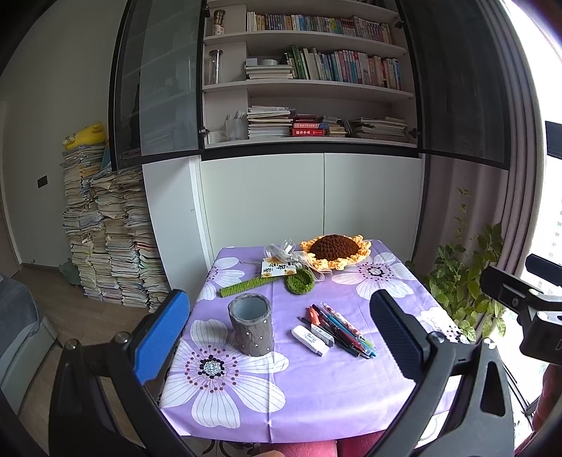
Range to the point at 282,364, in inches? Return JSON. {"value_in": 12.4}
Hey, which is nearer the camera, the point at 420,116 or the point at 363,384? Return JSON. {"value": "point at 363,384"}
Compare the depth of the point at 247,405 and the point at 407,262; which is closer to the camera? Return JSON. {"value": "point at 247,405"}
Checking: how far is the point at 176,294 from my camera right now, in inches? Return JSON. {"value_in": 3.8}
